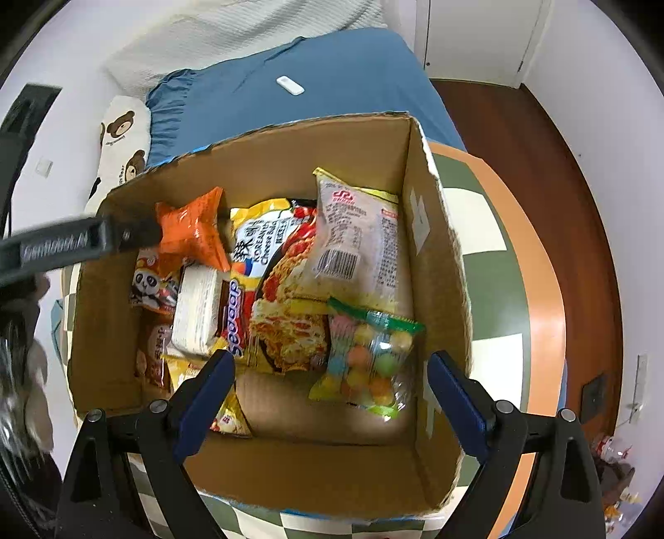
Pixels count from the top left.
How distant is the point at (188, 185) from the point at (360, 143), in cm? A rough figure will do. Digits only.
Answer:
18
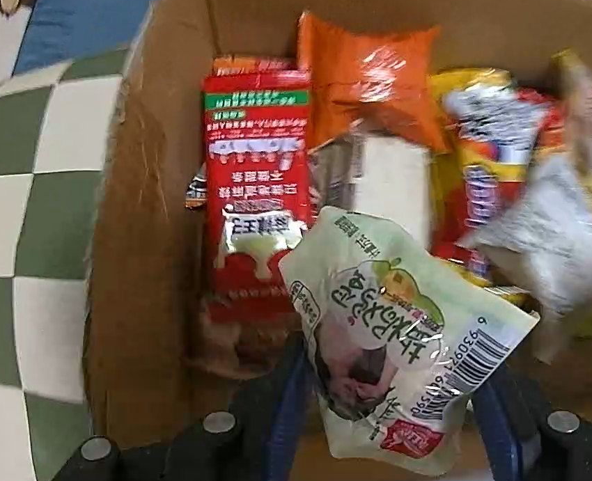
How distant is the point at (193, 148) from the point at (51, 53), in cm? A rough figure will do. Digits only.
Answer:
75
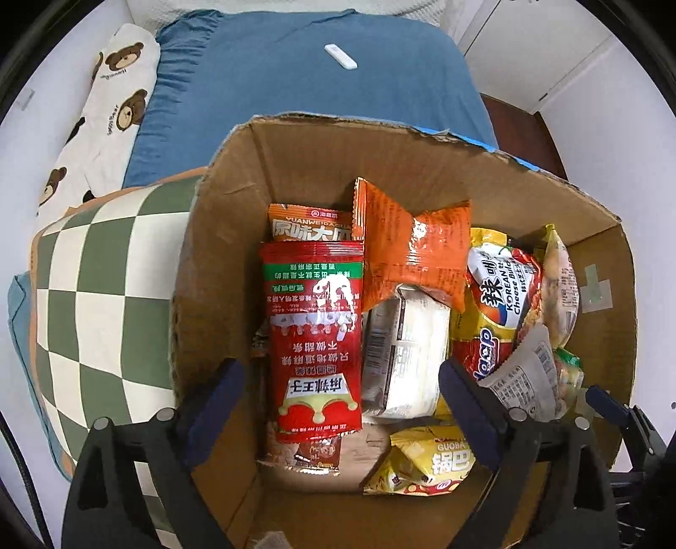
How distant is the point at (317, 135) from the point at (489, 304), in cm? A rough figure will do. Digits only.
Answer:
17
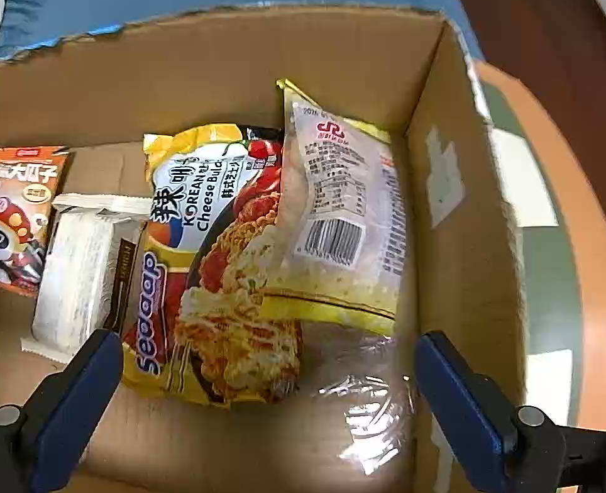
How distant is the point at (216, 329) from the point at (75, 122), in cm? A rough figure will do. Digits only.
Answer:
18
